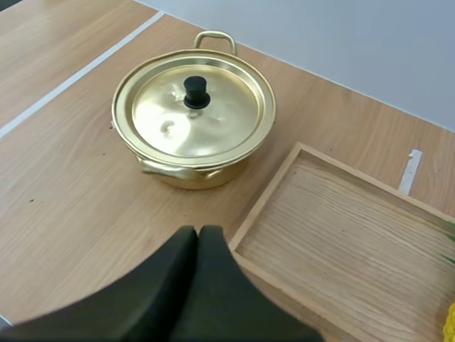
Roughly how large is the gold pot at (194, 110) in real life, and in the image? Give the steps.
Actual size ~ 16.6 cm
Edges: (160, 56), (236, 174)
Apparent size = sqrt((236 - 160)**2 + (174 - 56)**2) = 140 px
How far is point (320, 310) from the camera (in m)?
0.307
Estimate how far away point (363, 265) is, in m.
0.347
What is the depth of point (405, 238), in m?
0.366
